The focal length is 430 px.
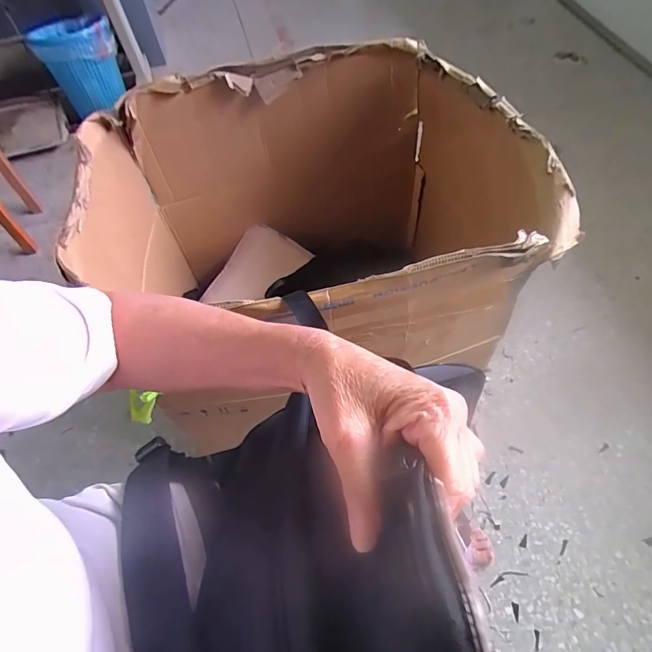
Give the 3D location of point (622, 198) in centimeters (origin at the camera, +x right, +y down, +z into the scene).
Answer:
(93.9, -39.8, 138.0)

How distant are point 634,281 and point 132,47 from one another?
7.348 ft

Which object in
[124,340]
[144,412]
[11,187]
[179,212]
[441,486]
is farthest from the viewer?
[11,187]

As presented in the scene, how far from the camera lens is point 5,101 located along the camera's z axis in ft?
6.549

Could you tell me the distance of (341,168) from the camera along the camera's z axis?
1.032m

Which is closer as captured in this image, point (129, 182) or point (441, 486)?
point (441, 486)

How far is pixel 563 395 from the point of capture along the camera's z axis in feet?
3.415

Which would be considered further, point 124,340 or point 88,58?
point 88,58

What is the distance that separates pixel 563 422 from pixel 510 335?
0.248 m

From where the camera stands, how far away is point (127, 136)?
2.647ft

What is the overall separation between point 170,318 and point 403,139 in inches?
32.41

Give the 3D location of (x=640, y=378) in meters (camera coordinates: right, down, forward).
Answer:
(0.783, 0.133, 1.058)

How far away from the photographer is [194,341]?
0.918 ft

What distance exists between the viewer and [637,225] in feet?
4.278

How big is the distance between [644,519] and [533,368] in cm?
38.9

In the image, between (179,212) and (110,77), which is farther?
(110,77)

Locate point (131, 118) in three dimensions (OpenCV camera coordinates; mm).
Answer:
(-341, -360, 779)

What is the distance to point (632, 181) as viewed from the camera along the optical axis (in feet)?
4.768

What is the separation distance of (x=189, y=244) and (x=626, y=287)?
119.9 centimetres

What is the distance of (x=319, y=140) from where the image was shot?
97.2 cm

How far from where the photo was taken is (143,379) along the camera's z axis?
12.58 inches

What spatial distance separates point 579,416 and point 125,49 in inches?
91.81

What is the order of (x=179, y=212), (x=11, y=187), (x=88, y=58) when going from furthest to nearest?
(x=88, y=58)
(x=11, y=187)
(x=179, y=212)
